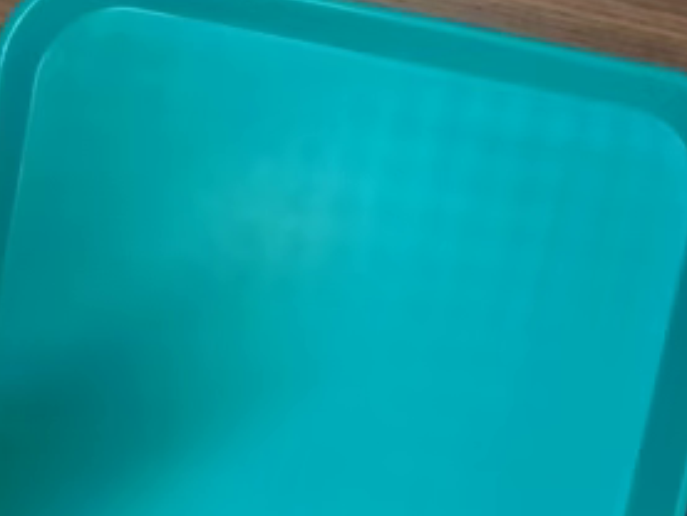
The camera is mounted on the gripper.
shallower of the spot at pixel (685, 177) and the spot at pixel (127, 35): The spot at pixel (127, 35)
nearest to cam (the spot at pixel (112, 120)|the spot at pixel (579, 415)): The spot at pixel (112, 120)
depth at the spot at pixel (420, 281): 13.4 in
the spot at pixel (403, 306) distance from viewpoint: 13.3 in
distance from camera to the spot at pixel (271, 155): 12.6 in
